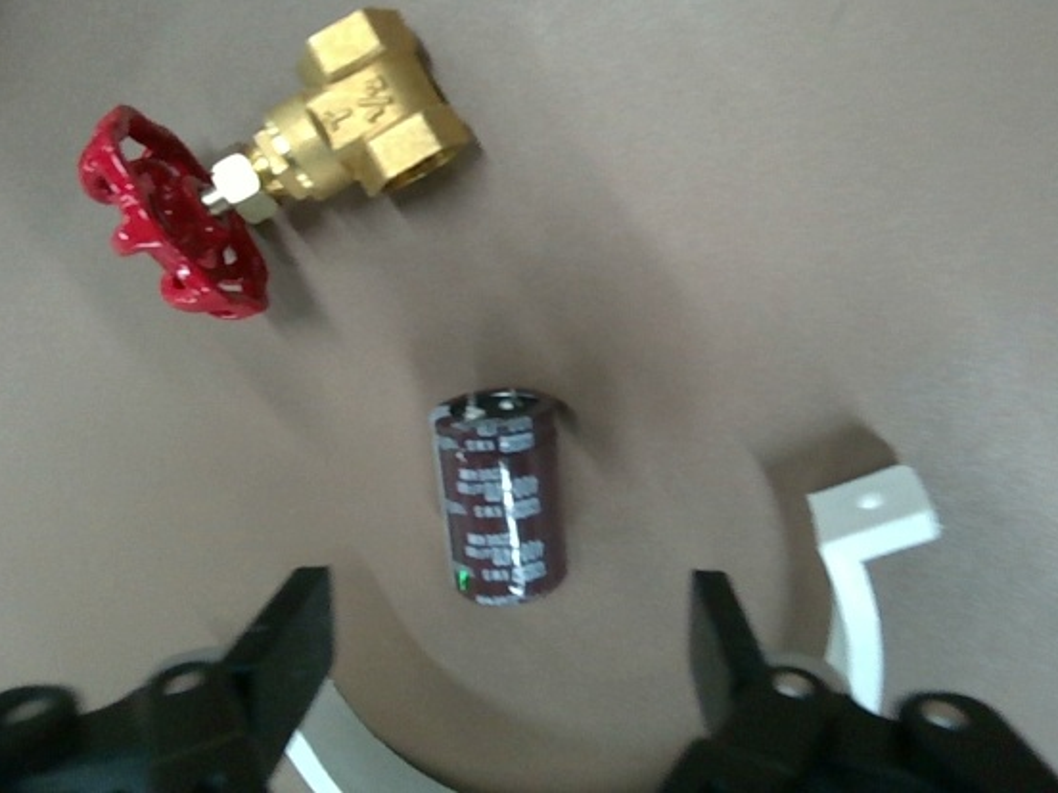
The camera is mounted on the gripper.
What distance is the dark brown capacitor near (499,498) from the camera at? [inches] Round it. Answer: I'd estimate 7 in.
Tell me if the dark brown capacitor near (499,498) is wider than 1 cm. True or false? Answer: True.
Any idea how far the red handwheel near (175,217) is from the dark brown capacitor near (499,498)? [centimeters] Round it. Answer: Looks like 9 cm.
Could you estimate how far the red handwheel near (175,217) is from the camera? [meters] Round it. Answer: The camera is 0.16 m from the red handwheel near (175,217).
